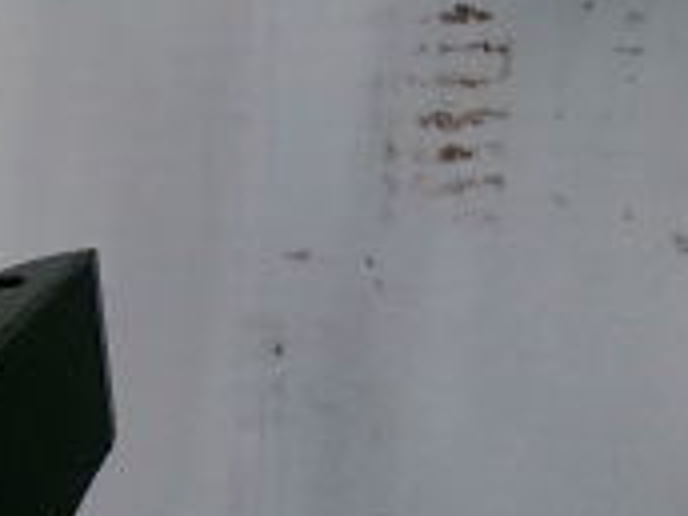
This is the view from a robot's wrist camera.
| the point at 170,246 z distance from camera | 29cm. |
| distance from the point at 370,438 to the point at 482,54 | 13cm. |
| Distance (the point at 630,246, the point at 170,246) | 15cm. |
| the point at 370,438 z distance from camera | 28cm. |
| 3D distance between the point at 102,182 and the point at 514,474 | 17cm. |
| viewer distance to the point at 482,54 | 28cm. |
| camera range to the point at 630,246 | 28cm. |
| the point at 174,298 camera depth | 29cm. |
